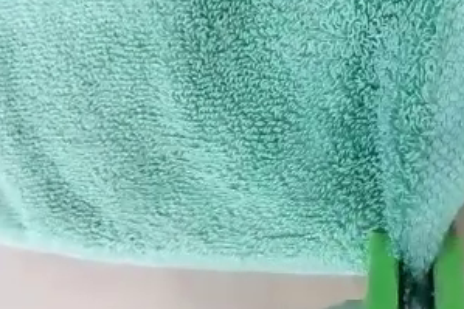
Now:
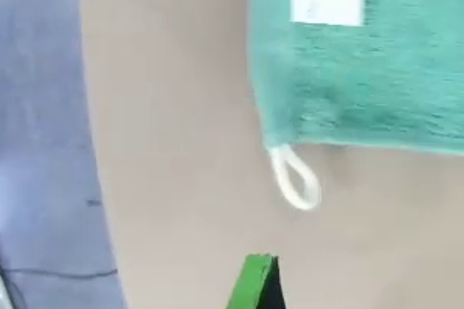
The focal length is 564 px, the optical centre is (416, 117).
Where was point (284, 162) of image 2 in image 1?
out of view
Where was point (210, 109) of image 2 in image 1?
out of view
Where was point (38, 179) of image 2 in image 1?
out of view
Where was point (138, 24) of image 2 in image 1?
out of view
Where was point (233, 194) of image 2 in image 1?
out of view
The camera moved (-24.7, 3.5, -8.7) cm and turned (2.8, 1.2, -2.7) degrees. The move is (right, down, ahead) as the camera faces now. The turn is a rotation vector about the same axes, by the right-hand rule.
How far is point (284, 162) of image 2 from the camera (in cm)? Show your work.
Match in image 1: out of view, so can't triangulate
Depth by eye ≈ 26.4 cm
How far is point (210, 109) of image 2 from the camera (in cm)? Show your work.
Match in image 1: out of view, so can't triangulate
Depth by eye ≈ 25.8 cm
